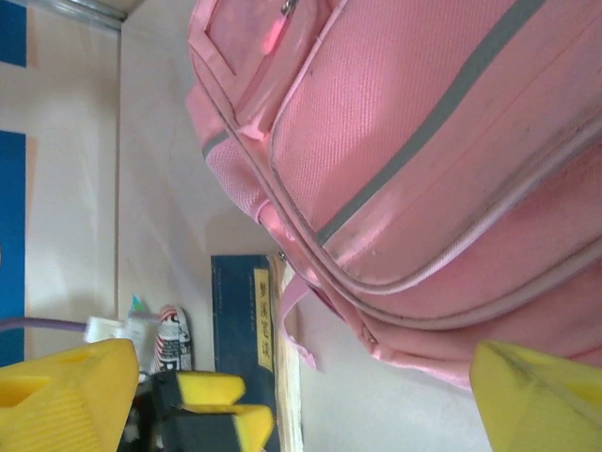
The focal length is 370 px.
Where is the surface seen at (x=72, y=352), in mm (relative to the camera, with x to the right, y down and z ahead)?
(-50, 28, 81)

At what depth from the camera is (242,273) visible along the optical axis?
381mm

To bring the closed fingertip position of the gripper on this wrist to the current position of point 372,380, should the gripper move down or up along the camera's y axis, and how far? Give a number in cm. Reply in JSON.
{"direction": "down", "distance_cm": 8.4}

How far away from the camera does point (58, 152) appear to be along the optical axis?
2.063 feet

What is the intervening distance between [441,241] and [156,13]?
0.588 meters

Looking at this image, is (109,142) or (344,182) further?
(109,142)

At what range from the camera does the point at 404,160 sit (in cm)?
18.0

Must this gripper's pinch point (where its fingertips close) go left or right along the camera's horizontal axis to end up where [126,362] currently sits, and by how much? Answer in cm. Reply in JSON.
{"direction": "left", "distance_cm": 4.3}

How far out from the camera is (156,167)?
54.9 centimetres

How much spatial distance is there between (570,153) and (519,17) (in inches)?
2.26

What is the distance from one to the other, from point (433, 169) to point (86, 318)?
688 millimetres

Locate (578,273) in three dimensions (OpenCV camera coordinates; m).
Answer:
(0.107, 0.018, 0.140)

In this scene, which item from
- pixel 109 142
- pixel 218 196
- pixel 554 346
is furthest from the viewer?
pixel 109 142

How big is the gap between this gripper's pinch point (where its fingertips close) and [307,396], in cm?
26.2

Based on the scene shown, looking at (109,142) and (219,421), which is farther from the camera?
(109,142)

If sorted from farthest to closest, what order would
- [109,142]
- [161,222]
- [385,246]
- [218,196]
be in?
[109,142] → [161,222] → [218,196] → [385,246]

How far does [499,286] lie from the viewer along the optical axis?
16.1cm

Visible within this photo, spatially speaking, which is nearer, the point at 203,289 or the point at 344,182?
the point at 344,182

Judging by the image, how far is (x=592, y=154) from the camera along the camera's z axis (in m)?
0.141

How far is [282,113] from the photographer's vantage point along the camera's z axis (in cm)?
24.5

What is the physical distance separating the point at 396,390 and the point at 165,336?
298mm

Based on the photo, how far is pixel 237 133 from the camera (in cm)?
30.1

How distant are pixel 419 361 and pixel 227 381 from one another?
0.224 metres

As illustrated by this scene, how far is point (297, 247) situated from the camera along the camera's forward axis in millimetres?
296

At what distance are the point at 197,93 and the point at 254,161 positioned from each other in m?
0.128

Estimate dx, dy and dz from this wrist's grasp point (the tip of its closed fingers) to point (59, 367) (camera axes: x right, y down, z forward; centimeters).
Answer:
(-5.0, -0.5, -2.0)

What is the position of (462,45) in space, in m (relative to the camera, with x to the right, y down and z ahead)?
(0.072, -0.079, 0.161)
